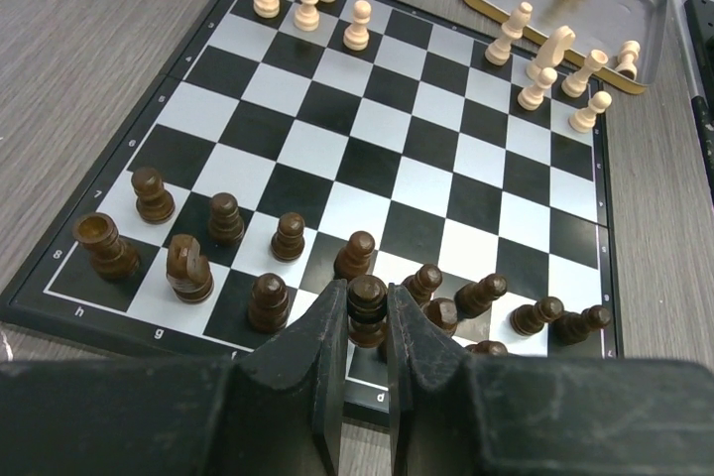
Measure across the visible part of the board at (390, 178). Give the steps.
Physical span: about 29.9 cm
Edge pixels: (83, 178), (607, 178)
Span in pixels = 607 - 83 = 524 px
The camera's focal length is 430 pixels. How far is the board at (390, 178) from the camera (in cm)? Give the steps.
Depth = focal length * physical span / span in pixels = 430 * 29.9 / 524 = 24.5 cm
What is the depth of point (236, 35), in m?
0.258
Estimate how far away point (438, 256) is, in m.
0.222
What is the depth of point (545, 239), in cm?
24.5
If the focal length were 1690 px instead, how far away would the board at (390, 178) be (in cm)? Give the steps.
Depth = focal length * physical span / span in pixels = 1690 * 29.9 / 524 = 96.4 cm
